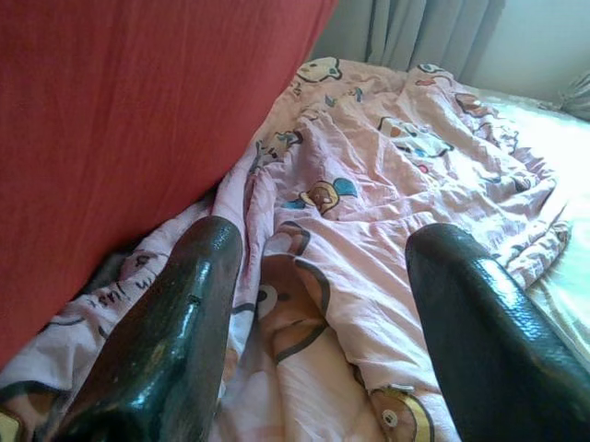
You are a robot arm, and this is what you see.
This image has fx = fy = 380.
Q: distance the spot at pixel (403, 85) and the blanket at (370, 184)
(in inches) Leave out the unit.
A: 23
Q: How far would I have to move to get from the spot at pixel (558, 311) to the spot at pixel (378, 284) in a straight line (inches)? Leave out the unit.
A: 13
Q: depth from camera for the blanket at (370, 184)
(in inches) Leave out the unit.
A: 27
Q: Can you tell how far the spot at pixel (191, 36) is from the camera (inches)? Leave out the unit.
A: 9
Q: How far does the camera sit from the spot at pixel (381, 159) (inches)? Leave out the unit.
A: 30
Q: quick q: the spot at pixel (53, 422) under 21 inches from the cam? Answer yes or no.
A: Yes.
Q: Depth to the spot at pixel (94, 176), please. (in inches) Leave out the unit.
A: 9
